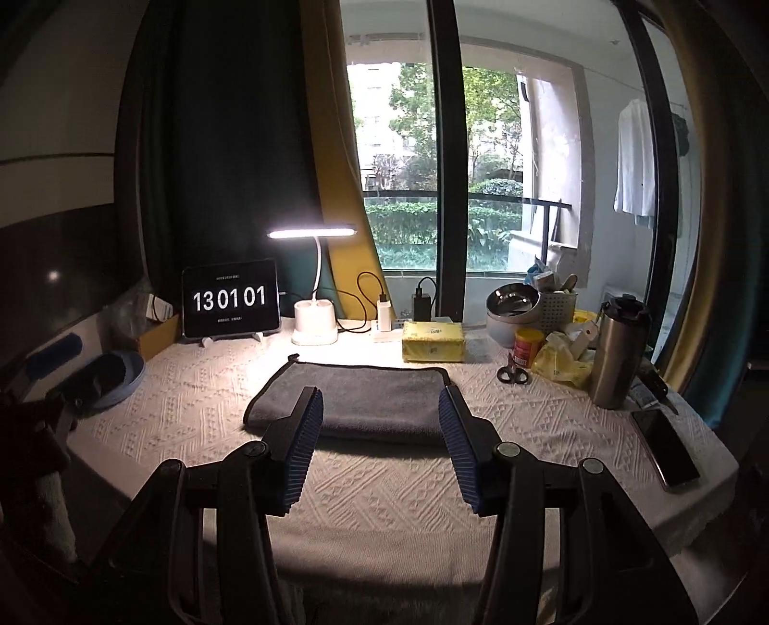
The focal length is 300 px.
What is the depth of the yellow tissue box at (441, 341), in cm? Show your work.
Physical span ~ 11.6 cm
Opposite edges: (402, 341), (464, 341)
Apparent span = 464 - 402 = 62 px
Depth = focal length * physical span / apparent span = 300 * 11.6 / 62 = 56.1 cm
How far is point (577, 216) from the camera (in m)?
1.888
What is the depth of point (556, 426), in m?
0.352
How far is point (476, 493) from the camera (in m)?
0.066
